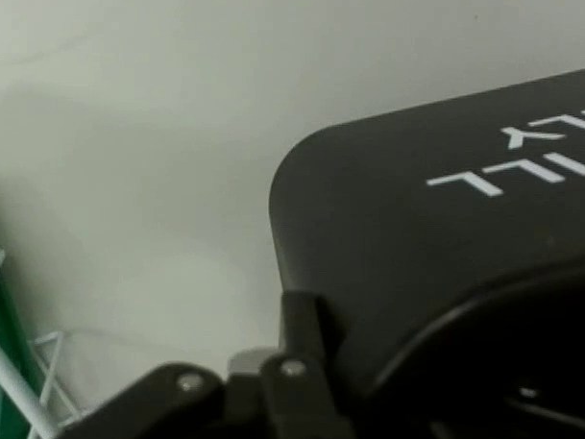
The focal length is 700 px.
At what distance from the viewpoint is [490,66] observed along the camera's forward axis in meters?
0.290

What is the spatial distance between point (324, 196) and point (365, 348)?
5.6 centimetres

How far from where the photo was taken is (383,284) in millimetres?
134

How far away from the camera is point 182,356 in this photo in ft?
1.036

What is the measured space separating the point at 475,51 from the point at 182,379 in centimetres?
20.8

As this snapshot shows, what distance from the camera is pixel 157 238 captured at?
29.2 cm

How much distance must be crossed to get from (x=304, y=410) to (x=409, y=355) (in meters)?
0.020

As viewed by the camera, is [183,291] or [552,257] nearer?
[552,257]

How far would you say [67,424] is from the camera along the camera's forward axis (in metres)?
0.312

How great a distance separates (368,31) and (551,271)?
17.3 centimetres

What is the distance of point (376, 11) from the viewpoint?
0.897 ft

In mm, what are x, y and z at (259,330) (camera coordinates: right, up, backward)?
(-15, -50, -318)

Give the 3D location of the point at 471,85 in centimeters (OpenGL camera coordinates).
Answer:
(6.8, 5.1, -29.2)

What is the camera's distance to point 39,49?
255 mm

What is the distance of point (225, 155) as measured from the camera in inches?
11.16

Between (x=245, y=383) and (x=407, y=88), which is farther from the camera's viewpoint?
(x=407, y=88)

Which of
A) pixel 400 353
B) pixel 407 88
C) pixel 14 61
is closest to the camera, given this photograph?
pixel 400 353

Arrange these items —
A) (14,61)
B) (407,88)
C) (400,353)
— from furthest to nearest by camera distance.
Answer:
(407,88)
(14,61)
(400,353)

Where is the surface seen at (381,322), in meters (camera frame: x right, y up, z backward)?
(0.015, -0.018, -0.126)

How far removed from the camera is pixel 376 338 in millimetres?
125

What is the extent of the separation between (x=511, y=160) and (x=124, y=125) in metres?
0.157

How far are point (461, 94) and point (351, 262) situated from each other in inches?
6.43
